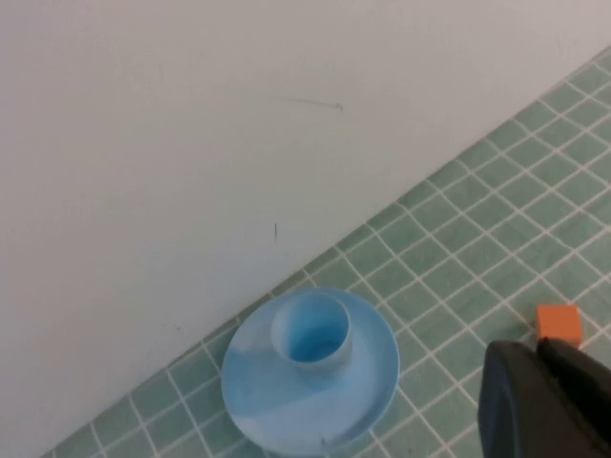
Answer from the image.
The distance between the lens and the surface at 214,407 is 655 millimetres.
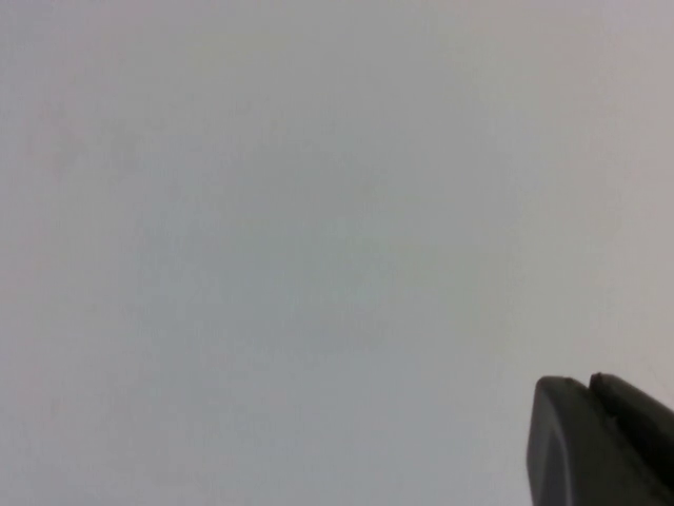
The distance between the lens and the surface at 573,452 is 87 millimetres.
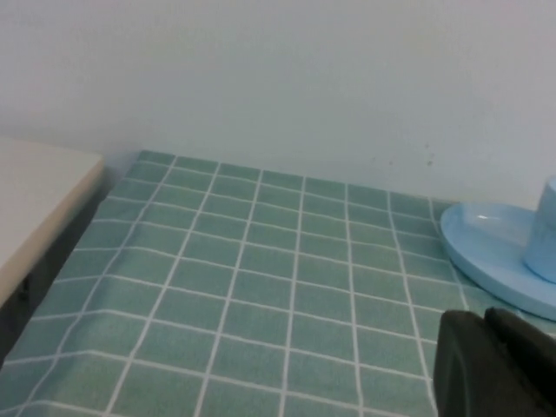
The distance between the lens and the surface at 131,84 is 598 millimetres.
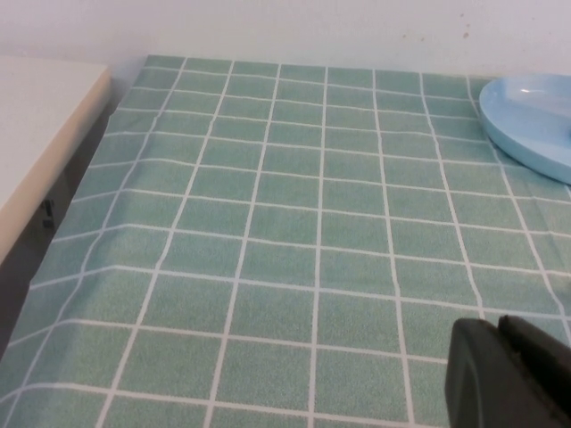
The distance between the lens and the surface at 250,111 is 523 millimetres.
